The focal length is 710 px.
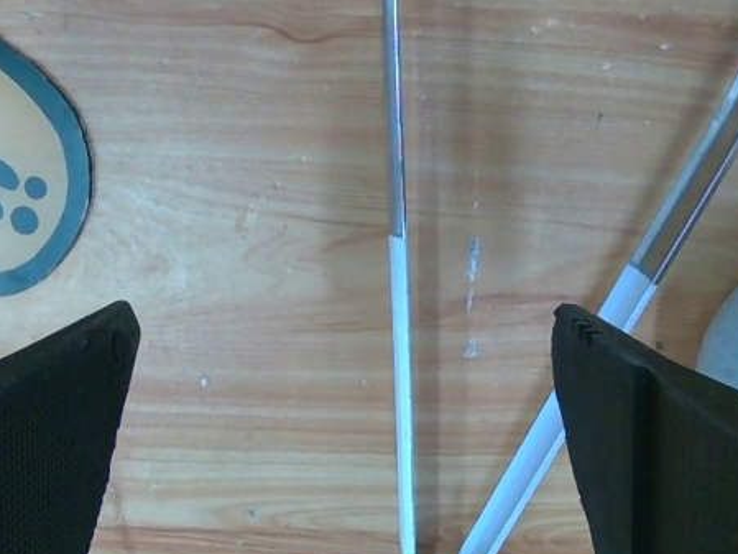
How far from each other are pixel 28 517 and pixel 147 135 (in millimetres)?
152

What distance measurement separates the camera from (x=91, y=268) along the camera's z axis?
244 millimetres

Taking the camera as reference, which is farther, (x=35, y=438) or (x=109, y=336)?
(x=109, y=336)

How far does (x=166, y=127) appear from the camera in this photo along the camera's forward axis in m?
0.229

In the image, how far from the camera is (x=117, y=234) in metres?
0.240

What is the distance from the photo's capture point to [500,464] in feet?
0.847

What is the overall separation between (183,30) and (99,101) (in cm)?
3.6

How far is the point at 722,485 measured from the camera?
0.079 metres

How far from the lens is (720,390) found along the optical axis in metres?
0.099

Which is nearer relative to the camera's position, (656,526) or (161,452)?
(656,526)

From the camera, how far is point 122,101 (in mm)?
228

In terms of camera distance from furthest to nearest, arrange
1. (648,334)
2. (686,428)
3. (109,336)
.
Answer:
1. (648,334)
2. (109,336)
3. (686,428)

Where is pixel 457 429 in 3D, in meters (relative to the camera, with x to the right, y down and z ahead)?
(0.032, 0.054, 0.255)

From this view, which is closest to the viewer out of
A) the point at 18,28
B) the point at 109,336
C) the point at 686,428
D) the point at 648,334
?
the point at 686,428

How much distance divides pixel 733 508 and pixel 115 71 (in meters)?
0.212

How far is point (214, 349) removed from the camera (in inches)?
9.85

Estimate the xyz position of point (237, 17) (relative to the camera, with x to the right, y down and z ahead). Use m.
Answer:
(-0.042, -0.082, 0.219)

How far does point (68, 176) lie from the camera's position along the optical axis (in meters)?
0.234

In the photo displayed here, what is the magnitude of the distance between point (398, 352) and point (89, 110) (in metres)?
0.130

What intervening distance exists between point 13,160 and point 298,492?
153 mm

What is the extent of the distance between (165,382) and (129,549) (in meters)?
0.071

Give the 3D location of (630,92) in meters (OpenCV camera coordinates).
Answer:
(0.083, -0.059, 0.221)

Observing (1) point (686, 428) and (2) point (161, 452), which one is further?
(2) point (161, 452)
